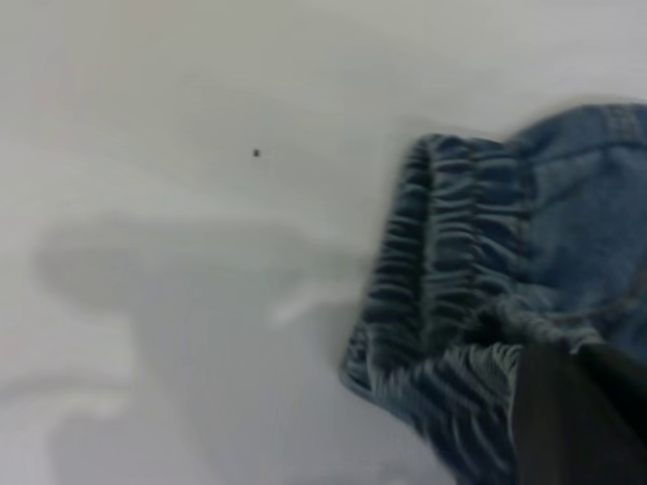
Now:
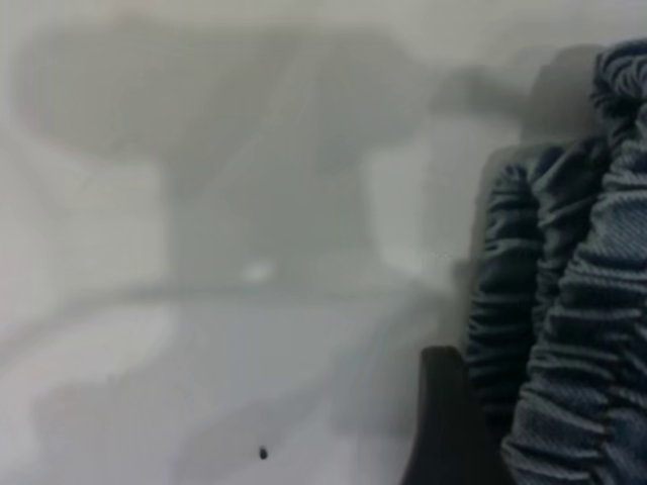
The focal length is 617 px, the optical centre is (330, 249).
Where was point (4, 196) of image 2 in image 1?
[165, 78]
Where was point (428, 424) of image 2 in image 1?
on the gripper
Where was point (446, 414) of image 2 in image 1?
on the gripper
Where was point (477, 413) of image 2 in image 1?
on the gripper
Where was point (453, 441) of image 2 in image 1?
on the gripper
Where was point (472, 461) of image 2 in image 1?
on the gripper
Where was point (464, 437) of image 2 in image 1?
on the gripper
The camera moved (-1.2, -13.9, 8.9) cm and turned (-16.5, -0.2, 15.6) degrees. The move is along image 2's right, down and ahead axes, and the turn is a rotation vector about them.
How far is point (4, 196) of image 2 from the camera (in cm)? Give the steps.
Same point in image 1: (165, 78)
Lens distortion: small
Without the rotation = (165, 78) rotated by (16.5, 0.2, -15.6) degrees = (77, -73)
Parallax in y = -73 - 196 = -269 px
Pixels from centre = -73 - 249 = -322 px
Depth = (focal length × move down - pixels from centre × move ahead) / parallax = (617 × (-13.9) - (-322) × 8.9) / (-269) = (-8576.3 - (-2865.8)) / (-269) = -5710.5 / (-269) = 21.2 cm
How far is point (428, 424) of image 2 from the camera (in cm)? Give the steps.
Same point in image 1: it moves with the camera, so can't triangulate
Depth by eye ≈ 9.7 cm
